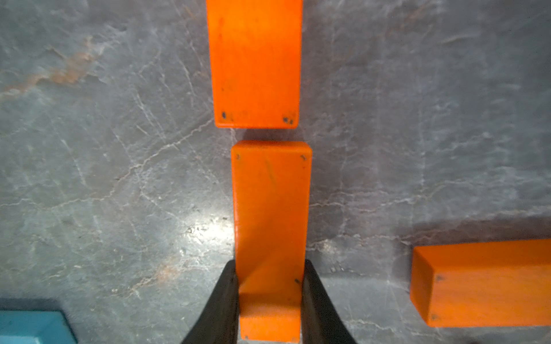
Could you tell me how far apart the orange block near (270, 208) and the surface at (397, 106) really are?
A) 3.3 centimeters
B) 6.1 centimeters
B)

Could you tell me how far apart the surface at (413, 21) and the surface at (459, 286) really are?
A) 4.5 centimeters
B) 2.1 centimeters
C) 9.6 centimeters
D) 20.6 centimeters
C)

Could you tell me how far apart the surface at (54, 315) and the surface at (177, 76) really are?
A) 35.6 centimeters
B) 16.2 centimeters
B)

Could you tell me how far apart the surface at (494, 244) and the surface at (102, 35) really are?
A) 25.7 centimeters
B) 18.3 centimeters
B)

From the camera, how far is the orange block near (270, 208)?
A) 4.8 centimeters
B) 7.3 centimeters
B)

Can you tell how far the surface at (397, 106) is from the camera?
A) 3.4 centimeters
B) 7.4 centimeters
B)

